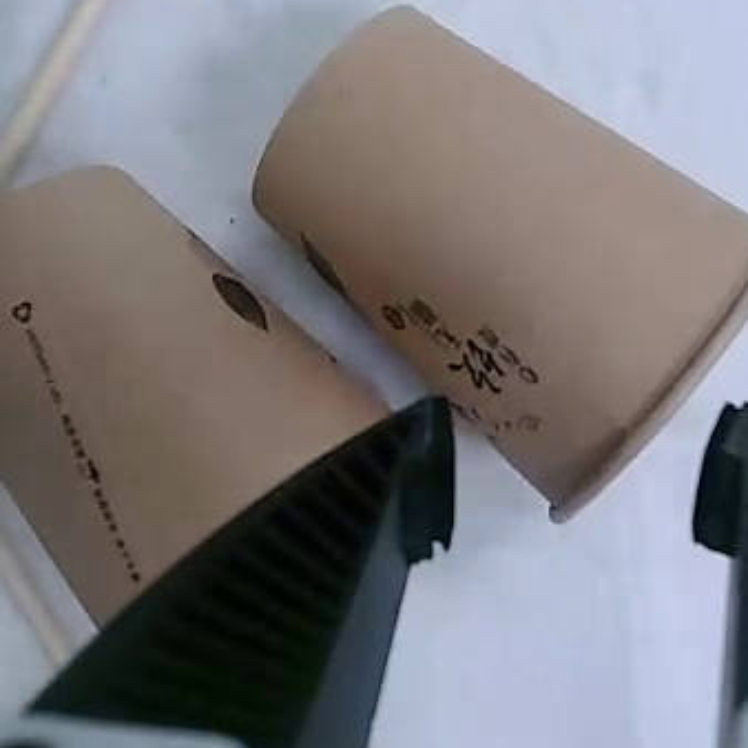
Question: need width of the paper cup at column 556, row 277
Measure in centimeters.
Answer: 5.5 centimeters

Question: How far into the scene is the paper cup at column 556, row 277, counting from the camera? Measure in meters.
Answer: 0.170 meters

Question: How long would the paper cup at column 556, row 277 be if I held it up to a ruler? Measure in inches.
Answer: 3.4 inches

